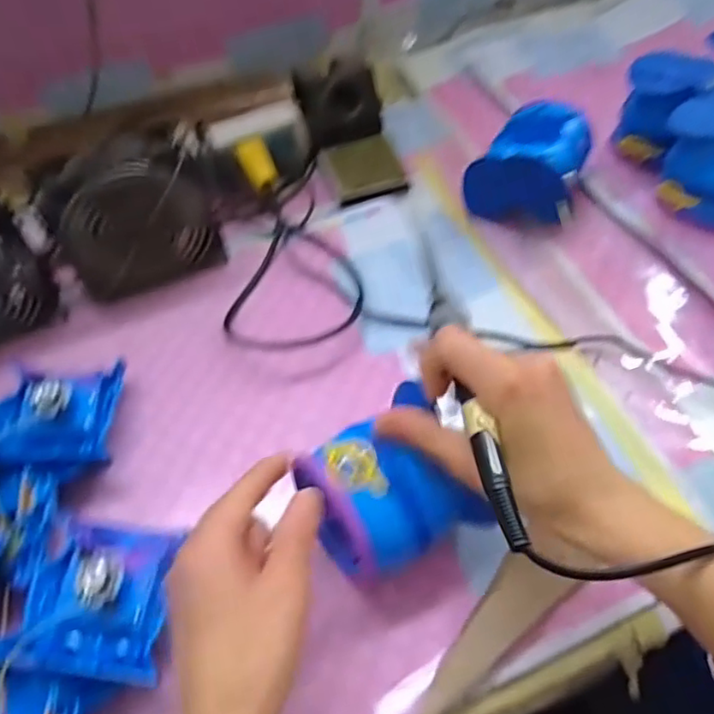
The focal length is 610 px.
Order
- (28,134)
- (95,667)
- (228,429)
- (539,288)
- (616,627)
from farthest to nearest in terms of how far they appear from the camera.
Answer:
(28,134) → (539,288) → (228,429) → (616,627) → (95,667)

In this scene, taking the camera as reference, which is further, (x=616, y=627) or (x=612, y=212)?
(x=612, y=212)

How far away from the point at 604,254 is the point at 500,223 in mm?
90

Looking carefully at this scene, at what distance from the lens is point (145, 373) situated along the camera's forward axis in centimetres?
46.4

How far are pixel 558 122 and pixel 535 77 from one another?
15.4cm

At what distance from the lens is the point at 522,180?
502mm

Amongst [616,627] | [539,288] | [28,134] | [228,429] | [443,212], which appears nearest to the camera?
[616,627]

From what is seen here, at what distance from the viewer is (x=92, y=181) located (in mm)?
439

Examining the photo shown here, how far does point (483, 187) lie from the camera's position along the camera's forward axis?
521 mm

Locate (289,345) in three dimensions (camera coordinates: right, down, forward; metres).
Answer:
(-0.051, -0.009, 0.468)

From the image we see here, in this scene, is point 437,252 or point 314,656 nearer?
point 314,656

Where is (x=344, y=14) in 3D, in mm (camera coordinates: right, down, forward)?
(-14, -396, 706)

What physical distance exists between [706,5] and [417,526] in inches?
26.19

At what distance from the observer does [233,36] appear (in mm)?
703

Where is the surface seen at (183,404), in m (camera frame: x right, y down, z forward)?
(-0.128, 0.035, 0.449)

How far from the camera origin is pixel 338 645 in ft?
1.110

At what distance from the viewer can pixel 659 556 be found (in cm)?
27.6

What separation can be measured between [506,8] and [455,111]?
0.197 meters

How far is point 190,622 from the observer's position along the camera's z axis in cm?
26.7

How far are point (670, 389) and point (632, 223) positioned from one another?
149 millimetres

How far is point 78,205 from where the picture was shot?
43.7cm

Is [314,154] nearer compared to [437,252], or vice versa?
[437,252]

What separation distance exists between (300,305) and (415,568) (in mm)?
224
